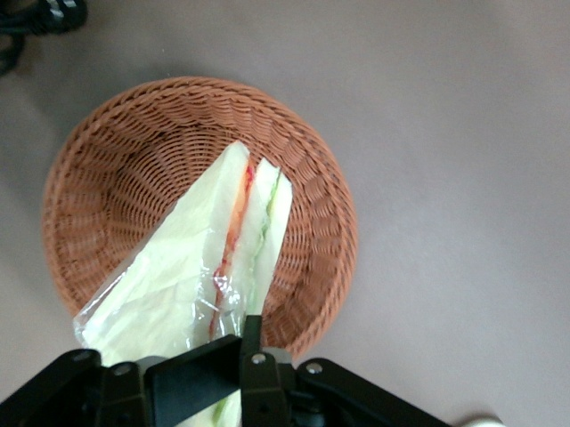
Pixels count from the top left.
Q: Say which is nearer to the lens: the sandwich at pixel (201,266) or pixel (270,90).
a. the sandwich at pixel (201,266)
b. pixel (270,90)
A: a. the sandwich at pixel (201,266)
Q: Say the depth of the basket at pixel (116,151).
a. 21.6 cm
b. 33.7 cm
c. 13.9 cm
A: b. 33.7 cm
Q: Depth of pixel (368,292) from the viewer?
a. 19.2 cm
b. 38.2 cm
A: b. 38.2 cm
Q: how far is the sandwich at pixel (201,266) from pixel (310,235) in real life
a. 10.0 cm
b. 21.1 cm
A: b. 21.1 cm
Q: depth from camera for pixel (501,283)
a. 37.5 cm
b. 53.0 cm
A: a. 37.5 cm
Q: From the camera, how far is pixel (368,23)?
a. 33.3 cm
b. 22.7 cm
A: a. 33.3 cm
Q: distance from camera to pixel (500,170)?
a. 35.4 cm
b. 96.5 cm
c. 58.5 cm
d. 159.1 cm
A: a. 35.4 cm
